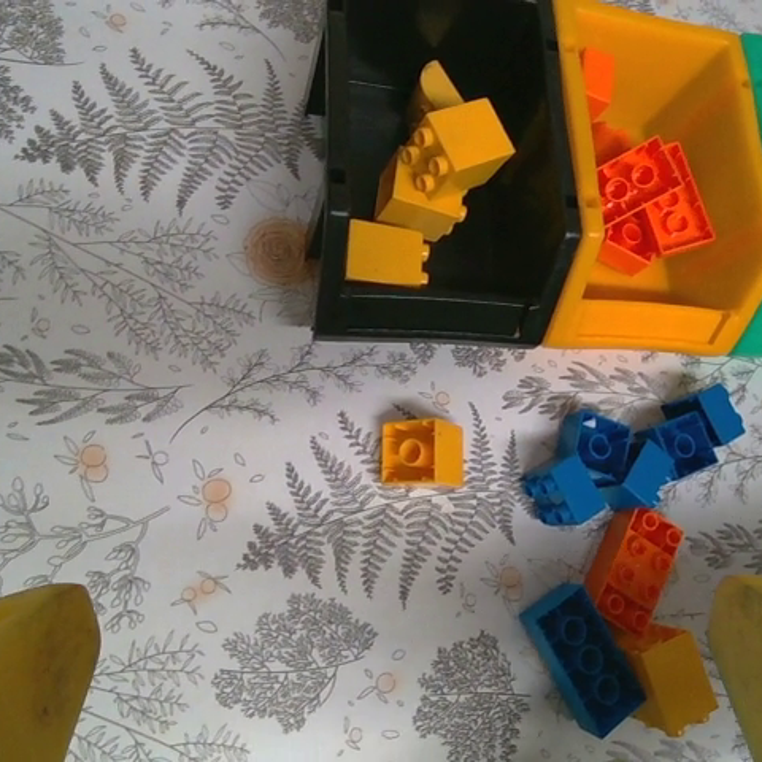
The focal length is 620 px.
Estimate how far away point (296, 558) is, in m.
0.296
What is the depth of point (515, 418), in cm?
34.4
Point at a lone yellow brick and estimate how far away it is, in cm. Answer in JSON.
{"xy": [419, 453], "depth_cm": 30.8}
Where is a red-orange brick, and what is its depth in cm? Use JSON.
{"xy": [634, 567], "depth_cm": 31.9}
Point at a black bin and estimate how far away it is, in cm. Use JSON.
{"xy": [426, 318], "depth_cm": 30.3}
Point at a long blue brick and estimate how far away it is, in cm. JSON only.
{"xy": [581, 656], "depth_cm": 30.6}
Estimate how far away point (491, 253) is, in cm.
36.0
